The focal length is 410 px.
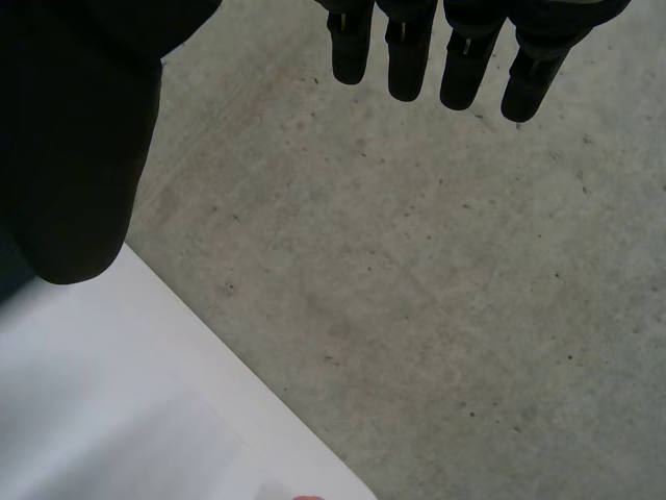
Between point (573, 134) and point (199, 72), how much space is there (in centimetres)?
62.5

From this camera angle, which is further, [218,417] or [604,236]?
[604,236]

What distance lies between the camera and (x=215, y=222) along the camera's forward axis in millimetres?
697

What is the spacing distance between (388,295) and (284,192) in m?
0.243

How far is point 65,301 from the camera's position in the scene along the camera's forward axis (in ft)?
1.500

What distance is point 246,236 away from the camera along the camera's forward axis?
0.693 metres

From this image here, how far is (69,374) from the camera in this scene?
1.243 feet

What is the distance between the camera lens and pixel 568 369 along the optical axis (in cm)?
65.1

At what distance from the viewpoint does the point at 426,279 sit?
669 mm

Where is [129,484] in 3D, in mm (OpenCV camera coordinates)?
(-165, 197, 336)

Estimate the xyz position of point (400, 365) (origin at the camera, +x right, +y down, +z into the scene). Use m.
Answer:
(0.116, 0.195, 0.674)

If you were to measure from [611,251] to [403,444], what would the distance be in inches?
17.98

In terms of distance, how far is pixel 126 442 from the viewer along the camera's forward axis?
369 millimetres

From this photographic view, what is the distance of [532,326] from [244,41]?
2.199 feet

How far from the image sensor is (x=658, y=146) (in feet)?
2.095

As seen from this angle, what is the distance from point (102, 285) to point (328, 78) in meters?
0.467

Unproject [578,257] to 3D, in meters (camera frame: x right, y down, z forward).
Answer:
(0.397, 0.018, 0.649)

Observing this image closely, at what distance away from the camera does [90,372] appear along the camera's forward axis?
0.401m

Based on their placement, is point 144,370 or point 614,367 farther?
point 614,367

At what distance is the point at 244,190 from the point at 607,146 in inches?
23.24
